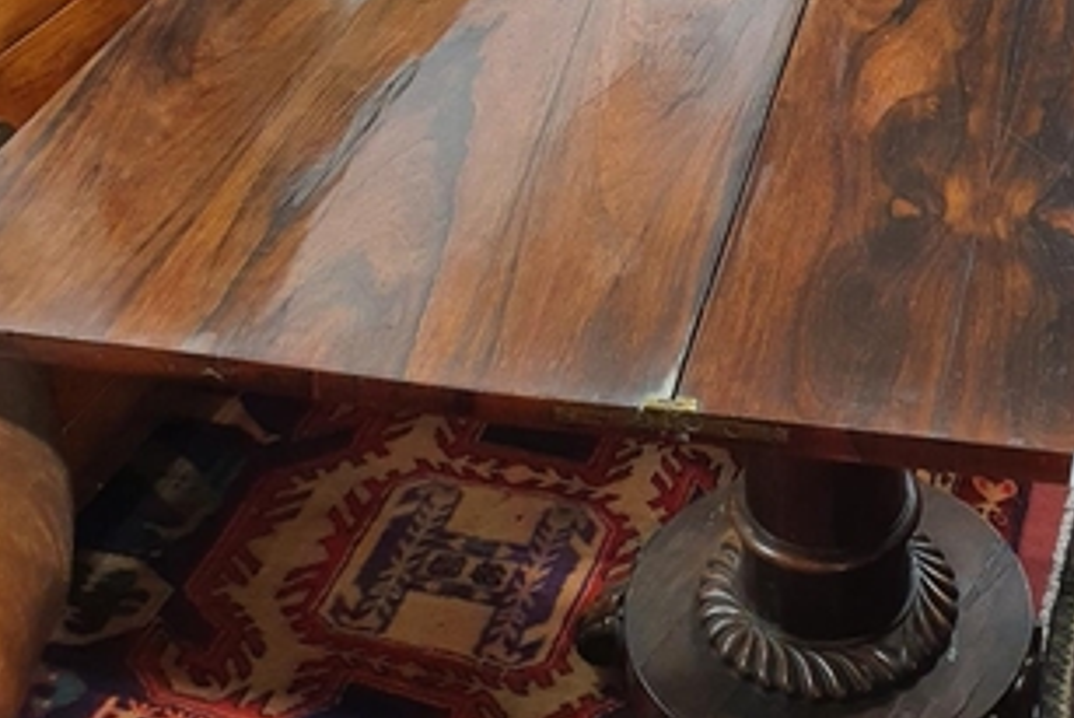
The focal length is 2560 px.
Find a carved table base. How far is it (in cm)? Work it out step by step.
Position in the image: (834, 674)
Opposite edges: (596, 660), (1030, 667)
Apparent size = √((1030 − 596)² + (667 − 660)²) = 434 px
Actual size ≈ 40.9 cm
Distance from the camera = focal length × actual size ÷ apparent size = 2560 × 40.9 ÷ 434 = 241.3 cm
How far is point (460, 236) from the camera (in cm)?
194.5
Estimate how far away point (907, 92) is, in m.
2.083
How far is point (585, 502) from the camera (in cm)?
286.6
